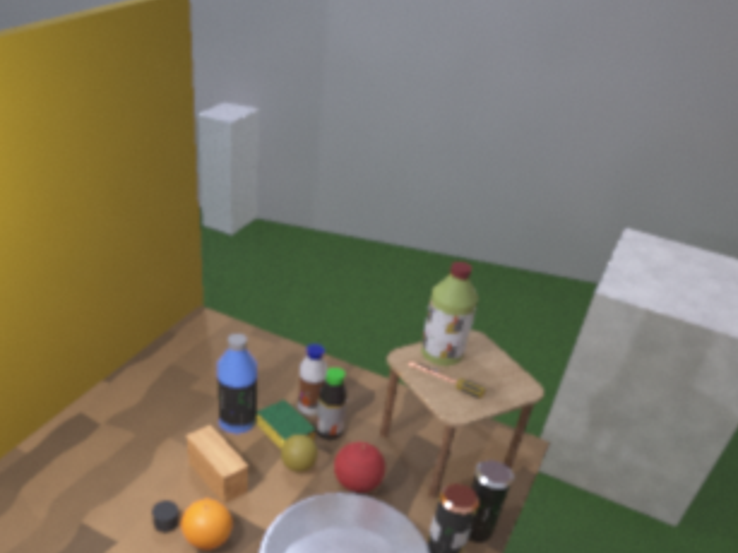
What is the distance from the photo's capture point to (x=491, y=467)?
100.5 centimetres

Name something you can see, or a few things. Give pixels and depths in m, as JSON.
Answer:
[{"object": "can", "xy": [450, 525], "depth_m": 0.946}, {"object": "block", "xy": [217, 465], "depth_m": 1.039}, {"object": "bottle", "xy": [236, 388], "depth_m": 1.136}]

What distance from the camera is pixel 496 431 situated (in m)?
1.27

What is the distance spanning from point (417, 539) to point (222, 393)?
400mm

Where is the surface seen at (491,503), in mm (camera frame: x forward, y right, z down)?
(995, 177, 325)

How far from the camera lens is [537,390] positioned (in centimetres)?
110.5

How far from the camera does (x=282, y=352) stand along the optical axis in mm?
1399

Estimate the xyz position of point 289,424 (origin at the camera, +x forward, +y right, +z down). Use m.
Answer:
(1.179, -0.134, 0.250)

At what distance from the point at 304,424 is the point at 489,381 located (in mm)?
318

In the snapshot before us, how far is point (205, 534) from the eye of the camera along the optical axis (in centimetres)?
94.2

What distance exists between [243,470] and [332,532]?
165 millimetres

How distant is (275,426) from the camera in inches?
46.05

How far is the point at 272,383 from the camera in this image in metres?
1.31

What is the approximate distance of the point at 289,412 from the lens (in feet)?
3.95
